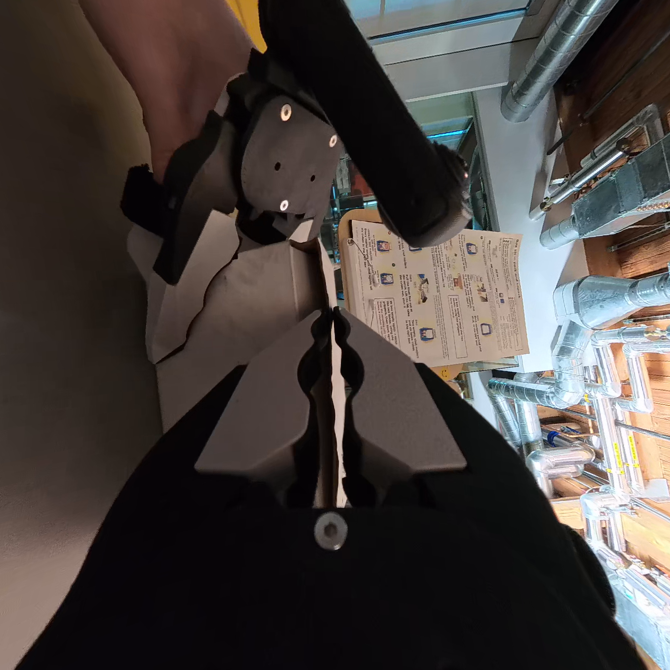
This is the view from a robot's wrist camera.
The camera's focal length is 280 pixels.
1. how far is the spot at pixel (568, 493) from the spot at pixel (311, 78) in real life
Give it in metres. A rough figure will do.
4.1 meters
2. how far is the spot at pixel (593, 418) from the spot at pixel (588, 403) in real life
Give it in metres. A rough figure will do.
0.3 meters
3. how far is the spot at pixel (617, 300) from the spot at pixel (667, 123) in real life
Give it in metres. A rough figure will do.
1.1 meters
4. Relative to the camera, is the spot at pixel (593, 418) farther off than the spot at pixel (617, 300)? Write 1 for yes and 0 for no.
1
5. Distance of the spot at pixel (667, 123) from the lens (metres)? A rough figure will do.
1.8 meters
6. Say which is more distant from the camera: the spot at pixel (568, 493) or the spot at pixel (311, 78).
the spot at pixel (568, 493)
